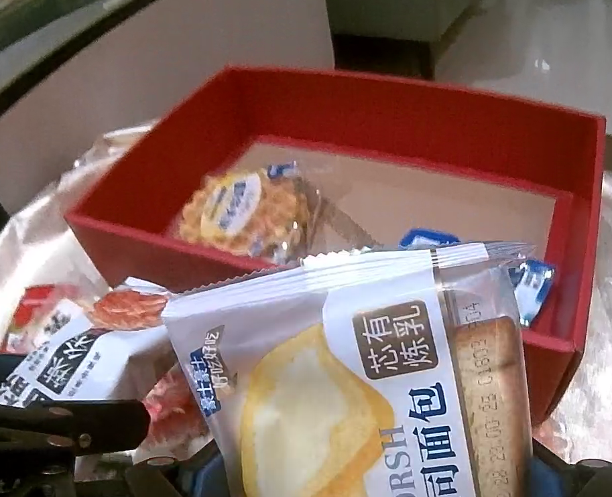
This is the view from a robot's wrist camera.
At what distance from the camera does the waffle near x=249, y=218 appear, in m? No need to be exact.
0.30 m

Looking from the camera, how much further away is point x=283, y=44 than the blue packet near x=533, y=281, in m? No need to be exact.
0.44 m

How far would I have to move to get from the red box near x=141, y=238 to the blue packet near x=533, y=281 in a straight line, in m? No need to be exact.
0.21 m

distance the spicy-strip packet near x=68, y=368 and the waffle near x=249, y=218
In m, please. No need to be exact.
0.15 m

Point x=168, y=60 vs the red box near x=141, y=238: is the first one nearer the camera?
No

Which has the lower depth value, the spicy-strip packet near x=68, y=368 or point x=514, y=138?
The spicy-strip packet near x=68, y=368

